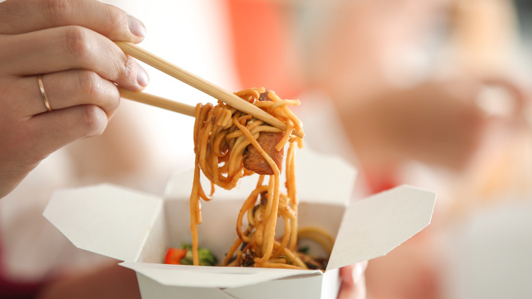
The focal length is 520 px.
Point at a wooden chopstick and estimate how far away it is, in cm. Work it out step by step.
Pixel: (200, 84)
Edges: (114, 41), (301, 134)
Span in pixels = sqrt((301 - 114)^2 + (134 - 41)^2) = 209 px
True span: about 10.9 cm
Depth = focal length * true span / span in pixels = 520 * 10.9 / 209 = 27.1 cm
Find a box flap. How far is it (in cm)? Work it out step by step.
Pixel: (213, 275)
Edges: (120, 264), (322, 274)
Span in pixels = sqrt((322 - 120)^2 + (274 - 264)^2) = 202 px
True span: about 9.2 cm
Depth = focal length * true span / span in pixels = 520 * 9.2 / 202 = 23.7 cm
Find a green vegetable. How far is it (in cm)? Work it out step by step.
Pixel: (202, 256)
Edges: (181, 247), (217, 260)
Span in pixels = sqrt((217 - 181)^2 + (260 - 247)^2) = 38 px
True span: about 2.4 cm
Depth = focal length * true span / span in pixels = 520 * 2.4 / 38 = 32.8 cm
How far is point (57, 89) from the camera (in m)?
0.253
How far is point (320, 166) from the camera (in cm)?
35.6
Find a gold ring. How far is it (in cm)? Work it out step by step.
Pixel: (43, 93)
Edges: (38, 76), (49, 111)
Span in pixels = sqrt((49 - 38)^2 + (111 - 76)^2) = 37 px
True span: about 1.8 cm
Depth = focal length * true span / span in pixels = 520 * 1.8 / 37 = 25.3 cm
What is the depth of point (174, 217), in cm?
33.8
